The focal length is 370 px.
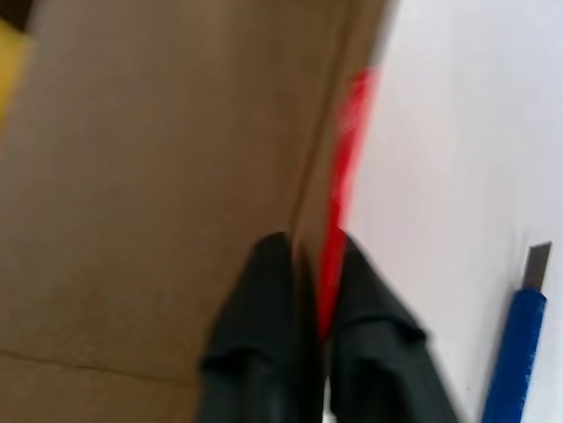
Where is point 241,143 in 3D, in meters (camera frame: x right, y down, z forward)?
(-0.018, -0.029, 0.158)

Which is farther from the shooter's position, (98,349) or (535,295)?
(535,295)

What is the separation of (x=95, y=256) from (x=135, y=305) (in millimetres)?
25

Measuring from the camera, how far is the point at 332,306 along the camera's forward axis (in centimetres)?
6.4

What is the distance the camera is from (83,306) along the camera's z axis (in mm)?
144

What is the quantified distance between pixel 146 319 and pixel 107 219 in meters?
0.043

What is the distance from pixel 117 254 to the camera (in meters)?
0.146

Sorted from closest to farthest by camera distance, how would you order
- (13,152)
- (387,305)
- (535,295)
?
(387,305), (13,152), (535,295)

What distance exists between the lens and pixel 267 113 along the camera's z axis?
0.160 metres

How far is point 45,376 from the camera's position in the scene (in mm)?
141

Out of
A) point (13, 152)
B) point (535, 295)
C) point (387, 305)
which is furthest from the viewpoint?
point (535, 295)

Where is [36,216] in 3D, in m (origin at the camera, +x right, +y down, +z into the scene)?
(-0.098, 0.002, 0.144)

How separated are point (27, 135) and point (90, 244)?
0.049m

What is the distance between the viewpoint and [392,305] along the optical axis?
0.063 meters

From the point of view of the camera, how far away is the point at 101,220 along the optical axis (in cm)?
14.6

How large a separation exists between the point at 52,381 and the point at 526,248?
0.831 feet

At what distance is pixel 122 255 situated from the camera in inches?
5.76

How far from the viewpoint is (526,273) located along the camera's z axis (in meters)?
0.215

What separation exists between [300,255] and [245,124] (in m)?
0.091

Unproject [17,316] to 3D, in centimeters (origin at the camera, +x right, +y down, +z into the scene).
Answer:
(-10.4, 4.1, 14.2)

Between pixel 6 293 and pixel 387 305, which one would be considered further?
pixel 6 293
